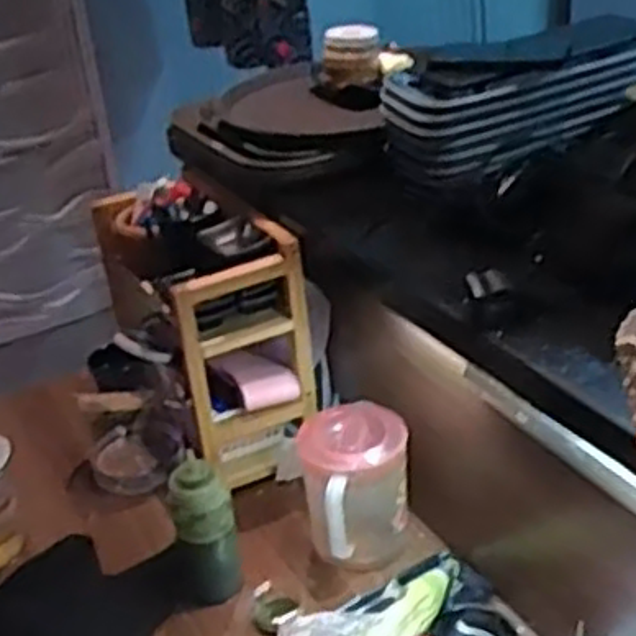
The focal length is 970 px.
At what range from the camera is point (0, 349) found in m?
2.699

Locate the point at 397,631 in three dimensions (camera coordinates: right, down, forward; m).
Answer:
(0.078, 0.307, 0.930)

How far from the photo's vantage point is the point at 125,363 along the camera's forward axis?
136.6 cm

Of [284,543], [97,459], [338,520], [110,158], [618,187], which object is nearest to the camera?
[618,187]

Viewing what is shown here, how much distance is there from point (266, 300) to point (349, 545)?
309 millimetres

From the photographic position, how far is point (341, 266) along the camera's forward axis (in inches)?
48.65

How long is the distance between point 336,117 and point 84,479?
0.636 metres

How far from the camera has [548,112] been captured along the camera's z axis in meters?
1.147

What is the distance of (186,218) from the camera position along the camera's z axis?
1288mm

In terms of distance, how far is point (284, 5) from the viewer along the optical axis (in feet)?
5.949

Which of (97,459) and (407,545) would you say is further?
(97,459)

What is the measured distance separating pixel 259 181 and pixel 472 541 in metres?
0.523

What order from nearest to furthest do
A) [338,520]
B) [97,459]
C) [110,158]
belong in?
[338,520] → [97,459] → [110,158]

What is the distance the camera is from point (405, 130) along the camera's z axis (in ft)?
3.837

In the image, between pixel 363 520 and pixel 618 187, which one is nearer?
pixel 618 187

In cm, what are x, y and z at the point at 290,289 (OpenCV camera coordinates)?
(-3.3, -3.3, 116.5)

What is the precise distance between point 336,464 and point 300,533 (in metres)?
0.143

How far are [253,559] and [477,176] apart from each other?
1.639 feet

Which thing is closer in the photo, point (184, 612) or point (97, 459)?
point (184, 612)

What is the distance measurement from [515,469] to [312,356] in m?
0.314

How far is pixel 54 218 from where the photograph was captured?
2714 millimetres

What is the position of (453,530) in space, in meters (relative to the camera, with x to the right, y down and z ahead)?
(0.156, 0.245, 1.110)

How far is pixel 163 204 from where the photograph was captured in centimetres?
129.2
